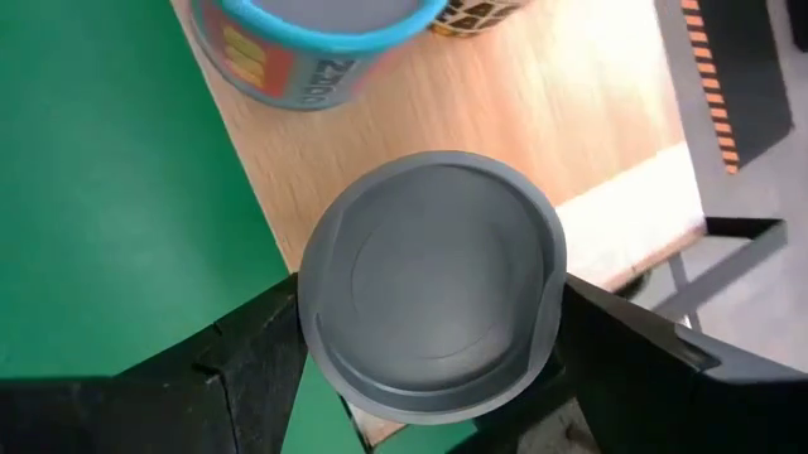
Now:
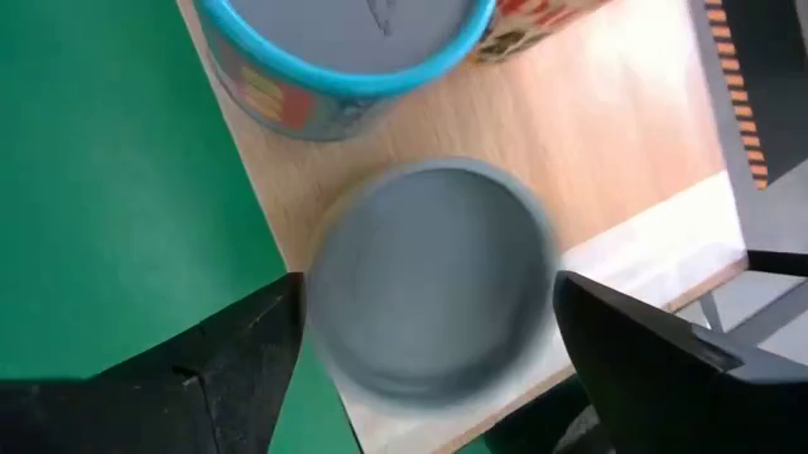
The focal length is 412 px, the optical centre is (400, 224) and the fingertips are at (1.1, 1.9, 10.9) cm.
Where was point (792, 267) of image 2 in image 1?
[744, 231]
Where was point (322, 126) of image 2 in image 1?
[303, 92]
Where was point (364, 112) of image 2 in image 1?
[342, 76]
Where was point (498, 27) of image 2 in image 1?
[466, 0]
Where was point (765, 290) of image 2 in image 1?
[721, 250]
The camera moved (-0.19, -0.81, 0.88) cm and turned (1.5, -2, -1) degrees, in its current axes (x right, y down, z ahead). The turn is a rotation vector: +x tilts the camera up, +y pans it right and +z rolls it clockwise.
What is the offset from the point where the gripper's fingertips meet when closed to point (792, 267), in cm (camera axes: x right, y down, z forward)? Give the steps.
In image 1: (744, 231)
Lens distortion: small
Without the rotation = (744, 231) rotated by (-1.5, 2, 1) degrees = (769, 249)
Disparity in x = 769 - 792 = -23 px
Pixels from centre = 769 - 400 = 369 px
Depth = (focal length * move right - pixels from centre * move ahead) / disparity = (412 * (-0.19) - 369 * 0.88) / (-23) = (-78.28 - 324.72) / (-23) = -403 / (-23) = 17.5 cm
Right of the camera ≈ 16.9 cm
Down from the camera ≈ 1.9 cm
Offset = (right, down, depth) - fingertips = (16.9, 1.9, 17.5) - (1.1, 1.9, 10.9) = (15.8, 0.0, 6.6) cm
Would the fingertips close on that exact spot? no
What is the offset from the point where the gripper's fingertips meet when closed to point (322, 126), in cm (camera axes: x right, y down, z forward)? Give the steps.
In image 1: (303, 92)
Lens distortion: small
Without the rotation = (303, 92) rotated by (-1.5, 2, 1) degrees = (321, 103)
Disparity in y = 103 - 126 = -23 px
Pixels from centre = 103 - 224 = -121 px
Depth = (focal length * move down - pixels from centre * move ahead) / disparity = (412 * (-0.81) - (-121) * 0.88) / (-23) = (-333.72 - (-106.48)) / (-23) = -227.24 / (-23) = 9.9 cm
Right of the camera = (x - centre x) * depth / focal length = (322 - 400) * 9.9 / 412 = -1.9 cm
Down from the camera = (y - centre y) * depth / focal length = (126 - 224) * 9.9 / 412 = -2.4 cm
Offset = (right, down, depth) - fingertips = (-1.9, -2.4, 9.9) - (1.1, 1.9, 10.9) = (-3.0, -4.3, -1.0) cm
Would the fingertips close on that exact spot? no
